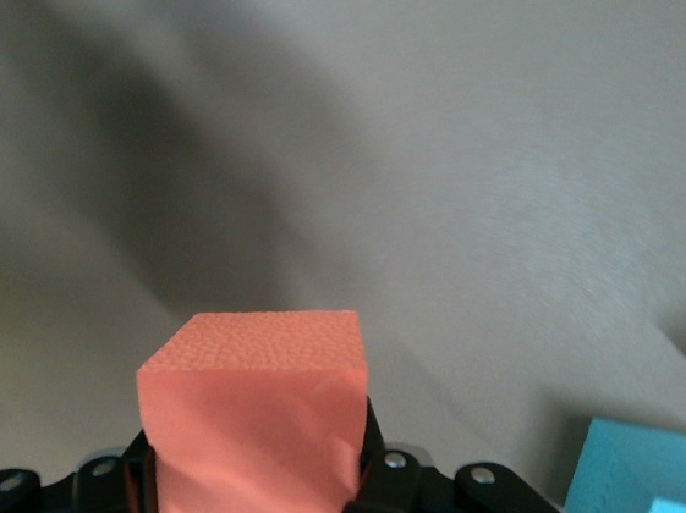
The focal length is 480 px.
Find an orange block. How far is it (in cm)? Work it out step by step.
Location: (252, 398)
Edges: (143, 423), (365, 423)
Apparent size = 365 - 143 = 222 px
True size ≈ 5.6 cm
Distance from the camera = focal length · true size / apparent size = 480 · 5.6 / 222 = 12.1 cm
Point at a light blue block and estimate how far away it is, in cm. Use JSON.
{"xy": [627, 490], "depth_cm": 20.7}
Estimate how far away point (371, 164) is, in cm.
23.6
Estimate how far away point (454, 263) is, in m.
0.239
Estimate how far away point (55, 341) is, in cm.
28.8
